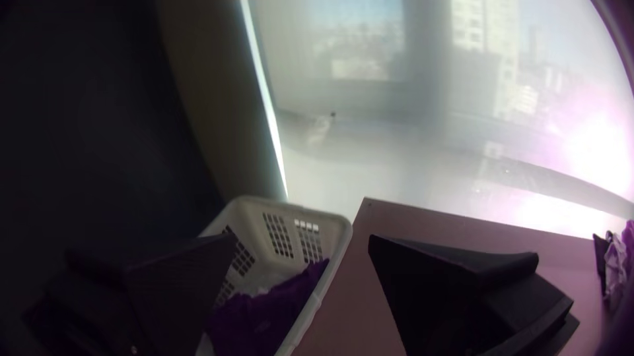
Input: Estimate the distance between the camera and the spot at pixel (464,190).
(A) 0.577 m
(B) 0.355 m
Output: A
Input: Estimate the distance between the camera and the spot at pixel (199,117).
(A) 1.647 m
(B) 0.777 m
(C) 7.408 m
(D) 3.493 m
Output: B
Input: Estimate the distance between the camera and the spot at pixel (385,318).
(A) 0.199 m
(B) 0.353 m
Output: B
Input: Estimate the distance between the camera and the spot at pixel (257,81).
(A) 1.141 m
(B) 2.571 m
(C) 0.760 m
(D) 1.712 m
Output: C
Input: Estimate the distance between the camera and the spot at pixel (381,181).
(A) 0.252 m
(B) 0.360 m
(C) 0.735 m
(D) 0.515 m
Output: C
Input: Estimate the distance between the camera and the spot at pixel (415,212).
(A) 0.328 m
(B) 0.548 m
Output: B
Input: Tell me how far into the scene the spot at pixel (234,271) sits, measured from the camera.
(A) 0.325 m
(B) 0.698 m
Output: B
